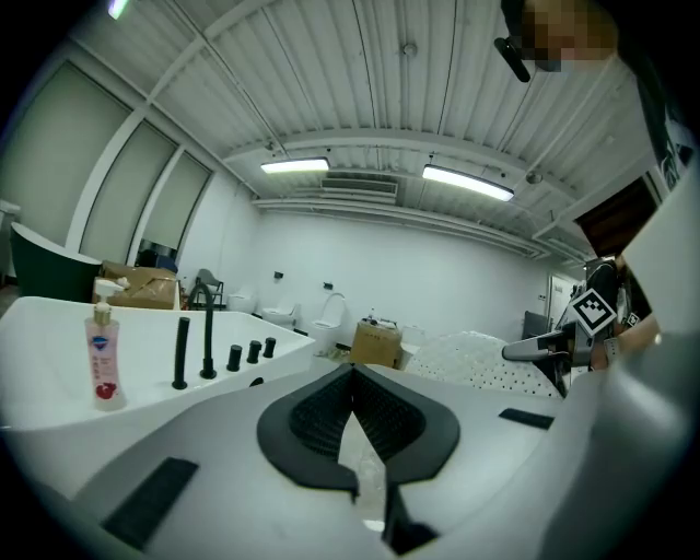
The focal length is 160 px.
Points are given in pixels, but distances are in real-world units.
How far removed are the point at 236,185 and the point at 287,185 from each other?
3.822 ft

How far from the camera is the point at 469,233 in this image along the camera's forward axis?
2742 mm

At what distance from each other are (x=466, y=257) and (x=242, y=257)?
16.370 ft

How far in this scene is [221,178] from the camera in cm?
253.4

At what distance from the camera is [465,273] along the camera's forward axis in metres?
2.82

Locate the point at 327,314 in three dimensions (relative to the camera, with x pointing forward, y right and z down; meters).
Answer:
(2.896, -0.417, 0.613)

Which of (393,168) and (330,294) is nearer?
(393,168)

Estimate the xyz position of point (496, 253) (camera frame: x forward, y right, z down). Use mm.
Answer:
(2749, 3027, -569)

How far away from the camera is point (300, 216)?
3.64 meters

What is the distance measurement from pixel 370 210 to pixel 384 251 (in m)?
0.82

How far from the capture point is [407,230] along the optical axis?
10.270 feet

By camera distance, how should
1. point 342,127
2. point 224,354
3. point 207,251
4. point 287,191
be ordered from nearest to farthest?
point 224,354 < point 342,127 < point 207,251 < point 287,191

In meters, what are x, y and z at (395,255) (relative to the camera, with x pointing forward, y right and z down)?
(3.099, 0.864, -0.486)

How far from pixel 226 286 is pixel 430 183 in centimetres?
458.2

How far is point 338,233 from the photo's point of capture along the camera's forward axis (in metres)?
3.38

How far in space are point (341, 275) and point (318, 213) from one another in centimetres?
148.9

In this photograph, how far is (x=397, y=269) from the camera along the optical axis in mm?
3052

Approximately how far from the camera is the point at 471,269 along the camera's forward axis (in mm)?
2804

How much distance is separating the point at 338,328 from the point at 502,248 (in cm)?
374.9

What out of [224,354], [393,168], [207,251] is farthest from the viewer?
[207,251]

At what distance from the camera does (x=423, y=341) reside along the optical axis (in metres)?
2.53

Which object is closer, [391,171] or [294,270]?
[391,171]
